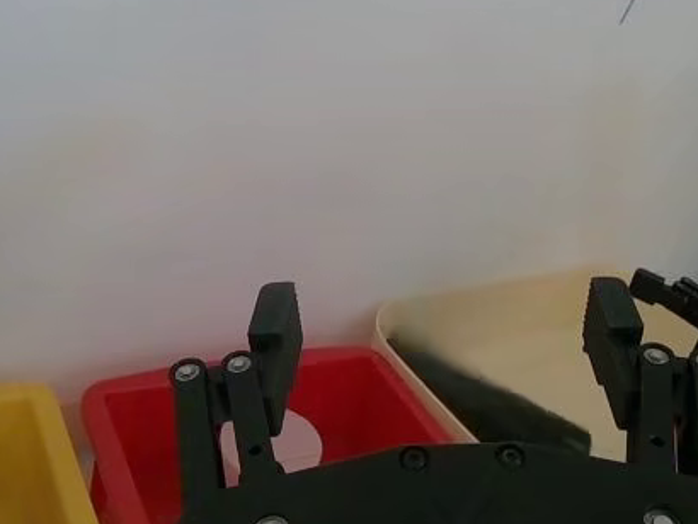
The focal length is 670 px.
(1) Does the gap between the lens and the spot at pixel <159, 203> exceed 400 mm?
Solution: no
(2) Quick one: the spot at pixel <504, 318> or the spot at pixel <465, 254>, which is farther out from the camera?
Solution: The farther one is the spot at pixel <504, 318>.
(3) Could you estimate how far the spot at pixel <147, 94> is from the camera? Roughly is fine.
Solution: Roughly 307 mm.
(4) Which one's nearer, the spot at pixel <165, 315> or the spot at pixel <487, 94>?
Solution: The spot at pixel <165, 315> is the nearer one.
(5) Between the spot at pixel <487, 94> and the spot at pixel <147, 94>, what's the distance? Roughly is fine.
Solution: Close to 230 mm.
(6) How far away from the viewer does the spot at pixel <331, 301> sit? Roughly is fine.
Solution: The spot at pixel <331, 301> sits about 457 mm away.
